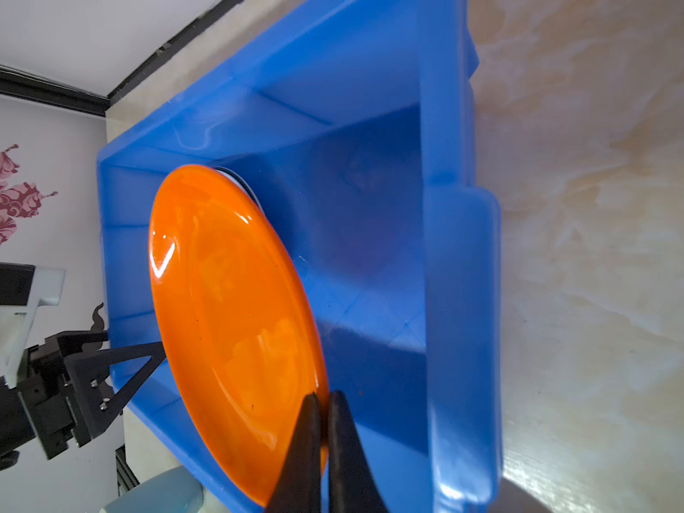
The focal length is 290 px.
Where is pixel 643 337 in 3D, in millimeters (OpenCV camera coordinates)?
(134, 33, 138)

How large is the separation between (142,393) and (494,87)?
367 millimetres

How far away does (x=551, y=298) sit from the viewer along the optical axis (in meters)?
0.156

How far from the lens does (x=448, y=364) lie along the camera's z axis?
0.315 feet

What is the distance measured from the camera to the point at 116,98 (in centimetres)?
54.2

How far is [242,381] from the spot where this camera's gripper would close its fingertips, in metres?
0.083

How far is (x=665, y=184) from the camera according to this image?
129 millimetres

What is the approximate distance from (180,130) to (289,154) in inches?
3.46

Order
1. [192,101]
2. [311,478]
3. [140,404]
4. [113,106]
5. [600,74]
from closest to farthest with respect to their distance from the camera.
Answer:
[311,478], [600,74], [192,101], [140,404], [113,106]

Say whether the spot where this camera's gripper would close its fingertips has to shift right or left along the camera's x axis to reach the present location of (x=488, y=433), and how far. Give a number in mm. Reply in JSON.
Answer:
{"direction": "right", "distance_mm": 51}

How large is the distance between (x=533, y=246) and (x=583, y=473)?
0.356 ft

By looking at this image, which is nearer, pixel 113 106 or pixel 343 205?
pixel 343 205

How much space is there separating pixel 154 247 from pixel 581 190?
0.229 m

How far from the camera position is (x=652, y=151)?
5.13 inches

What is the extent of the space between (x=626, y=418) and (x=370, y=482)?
15.2cm

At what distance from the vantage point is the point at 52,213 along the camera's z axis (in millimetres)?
531

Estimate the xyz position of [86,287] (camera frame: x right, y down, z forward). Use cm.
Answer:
(-54.8, 6.0, 58.5)

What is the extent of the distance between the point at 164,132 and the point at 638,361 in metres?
0.318

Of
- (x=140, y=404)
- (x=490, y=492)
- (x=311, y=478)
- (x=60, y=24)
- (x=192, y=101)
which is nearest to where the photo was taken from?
(x=311, y=478)

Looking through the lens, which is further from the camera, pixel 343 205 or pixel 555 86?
pixel 343 205

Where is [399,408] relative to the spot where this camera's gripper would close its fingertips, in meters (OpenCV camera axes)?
(0.047, 0.053, 0.115)

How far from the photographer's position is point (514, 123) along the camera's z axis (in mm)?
157

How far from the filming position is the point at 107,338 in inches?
12.26

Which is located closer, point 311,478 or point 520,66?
point 311,478

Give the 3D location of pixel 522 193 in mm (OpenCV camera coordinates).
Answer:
(95, -32, 158)

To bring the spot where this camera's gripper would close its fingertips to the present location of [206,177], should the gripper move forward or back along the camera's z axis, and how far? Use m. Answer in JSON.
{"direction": "forward", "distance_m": 0.019}

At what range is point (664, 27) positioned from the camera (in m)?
0.124
